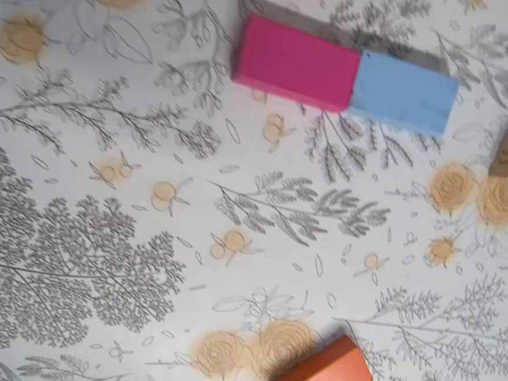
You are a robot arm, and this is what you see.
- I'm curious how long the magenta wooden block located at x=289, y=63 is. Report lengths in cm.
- About 6.2 centimetres, I think.
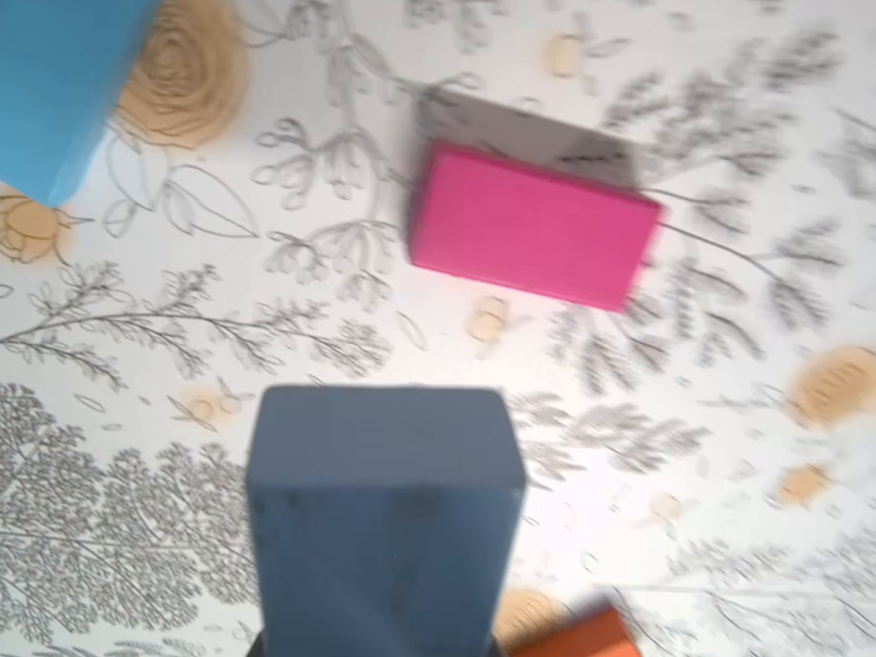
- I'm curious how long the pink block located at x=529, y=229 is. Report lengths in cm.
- About 5.9 centimetres, I think.
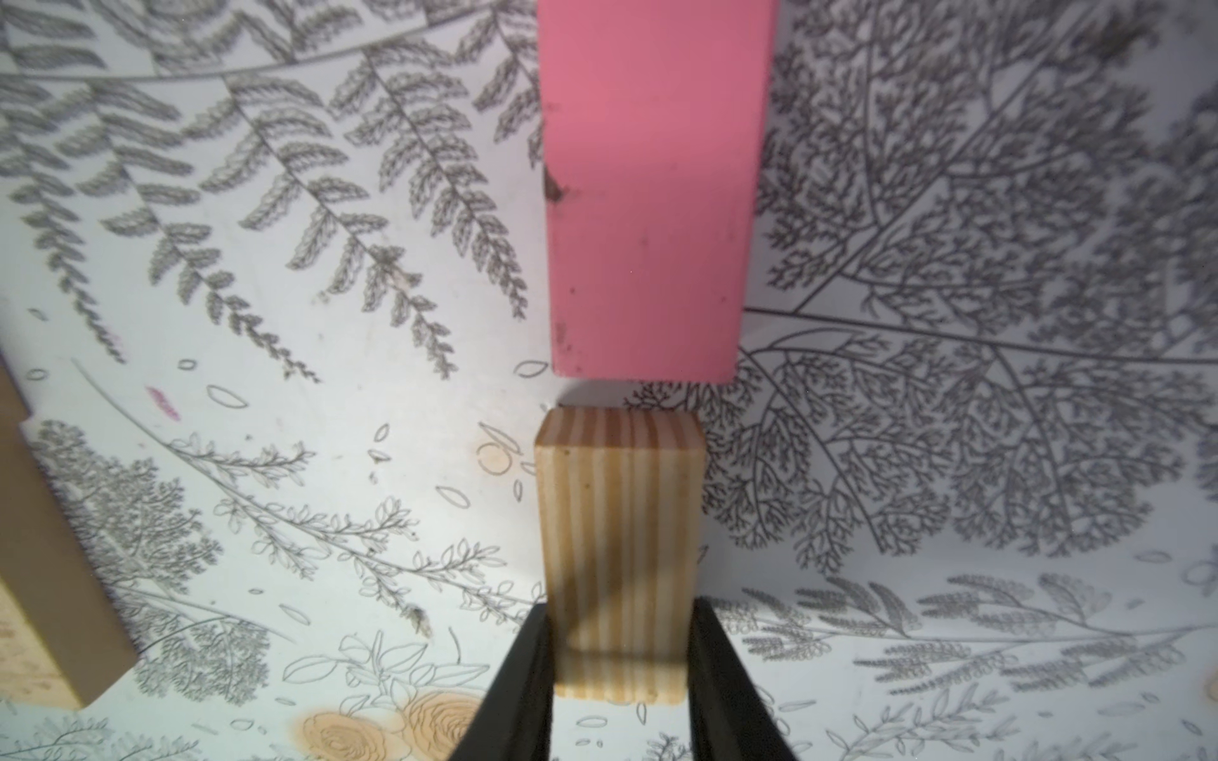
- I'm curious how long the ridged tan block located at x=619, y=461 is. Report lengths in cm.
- About 5.9 centimetres, I think.
